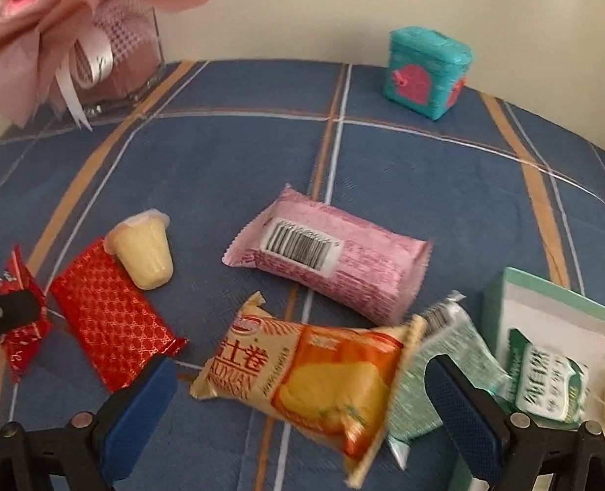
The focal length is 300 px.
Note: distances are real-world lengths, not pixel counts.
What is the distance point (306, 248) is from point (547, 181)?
0.920 ft

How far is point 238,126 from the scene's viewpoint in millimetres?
261

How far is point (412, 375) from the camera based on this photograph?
4.69 inches

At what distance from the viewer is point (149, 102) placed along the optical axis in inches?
12.09

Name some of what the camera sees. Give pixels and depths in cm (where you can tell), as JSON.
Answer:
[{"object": "mint tray", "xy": [521, 285], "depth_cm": 15.6}, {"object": "green packet", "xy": [461, 343], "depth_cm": 11.9}, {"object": "green-white packet", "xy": [545, 378], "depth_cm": 11.6}, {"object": "red packet", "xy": [23, 339]}, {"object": "teal box", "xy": [429, 68], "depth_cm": 24.1}, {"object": "glass vase", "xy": [143, 66]}]

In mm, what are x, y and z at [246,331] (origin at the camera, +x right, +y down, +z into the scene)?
(-24, 37, 126)

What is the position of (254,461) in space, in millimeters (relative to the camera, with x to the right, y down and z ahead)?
(-24, 108, 123)

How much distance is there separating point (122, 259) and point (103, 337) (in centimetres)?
4.9

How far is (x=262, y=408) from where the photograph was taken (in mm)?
109

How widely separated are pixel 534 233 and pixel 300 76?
0.994 ft

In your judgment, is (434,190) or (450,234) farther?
(434,190)

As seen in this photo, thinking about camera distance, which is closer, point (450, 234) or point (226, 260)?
point (226, 260)

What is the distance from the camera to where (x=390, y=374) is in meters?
0.098

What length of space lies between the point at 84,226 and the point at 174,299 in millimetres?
117

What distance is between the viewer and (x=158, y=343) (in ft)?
0.482

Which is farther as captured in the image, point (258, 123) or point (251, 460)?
point (258, 123)

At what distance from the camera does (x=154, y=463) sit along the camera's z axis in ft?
0.384

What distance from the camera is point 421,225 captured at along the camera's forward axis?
201 mm
